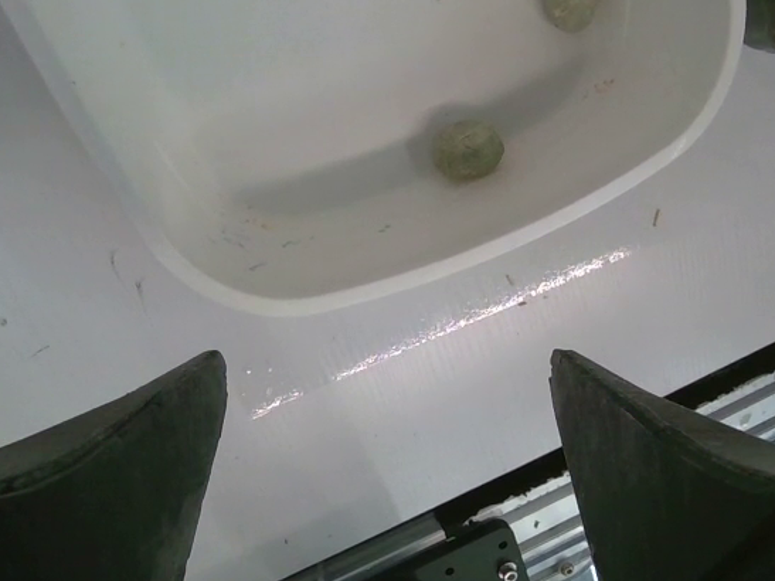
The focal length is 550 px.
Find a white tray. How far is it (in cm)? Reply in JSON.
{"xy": [259, 99], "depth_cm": 27.3}
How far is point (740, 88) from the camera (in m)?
0.339
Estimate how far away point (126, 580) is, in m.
0.094
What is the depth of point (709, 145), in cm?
34.4
